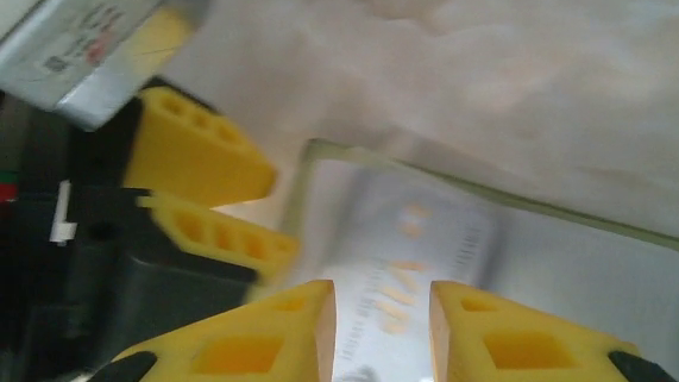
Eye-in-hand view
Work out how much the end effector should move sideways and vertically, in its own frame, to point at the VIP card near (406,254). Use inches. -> 0.4 right, 1.8 down
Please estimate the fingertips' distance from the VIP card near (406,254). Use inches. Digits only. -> 3.2
